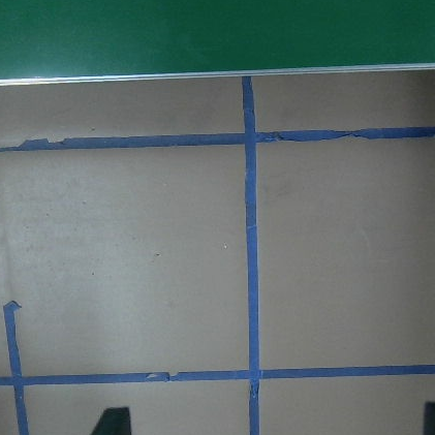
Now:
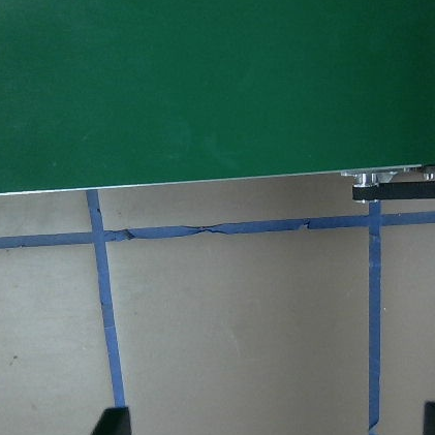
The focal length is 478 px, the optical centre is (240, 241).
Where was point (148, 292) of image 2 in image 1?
[290, 193]
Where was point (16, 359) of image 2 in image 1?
[158, 256]
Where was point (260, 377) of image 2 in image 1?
[387, 278]
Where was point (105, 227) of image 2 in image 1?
[257, 129]
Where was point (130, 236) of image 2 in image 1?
[279, 138]
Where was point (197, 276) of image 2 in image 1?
[338, 178]
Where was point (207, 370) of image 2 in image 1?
[338, 270]
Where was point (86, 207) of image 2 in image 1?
[241, 109]
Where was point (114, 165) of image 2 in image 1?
[305, 49]
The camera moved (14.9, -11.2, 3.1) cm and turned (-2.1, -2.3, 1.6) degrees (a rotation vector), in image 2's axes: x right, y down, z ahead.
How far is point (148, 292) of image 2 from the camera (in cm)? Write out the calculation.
Same point in image 1: (290, 193)
Lens distortion: small
With the camera's turn undone = (290, 193) rotated by (2.1, 2.3, -1.6) degrees = (308, 173)
Parallax in x = 308 - 148 = 160 px
Pixels from centre = 308 - 240 = 68 px
Depth = (focal length * move right - pixels from centre * move ahead) / parallax = (478 * 14.9 - 68 * 3.1) / 160 = (7122.2 - 210.8) / 160 = 6911.4 / 160 = 43.2 cm
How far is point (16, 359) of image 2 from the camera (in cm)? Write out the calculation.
Same point in image 1: (158, 256)
Lens distortion: small
With the camera's turn undone = (158, 256) rotated by (2.1, 2.3, -1.6) degrees = (178, 240)
Parallax in x = 178 - 16 = 162 px
Pixels from centre = 178 - 240 = -62 px
Depth = (focal length * move right - pixels from centre * move ahead) / parallax = (478 * 14.9 - (-62) * 3.1) / 162 = (7122.2 - (-192.2)) / 162 = 7314.4 / 162 = 45.2 cm
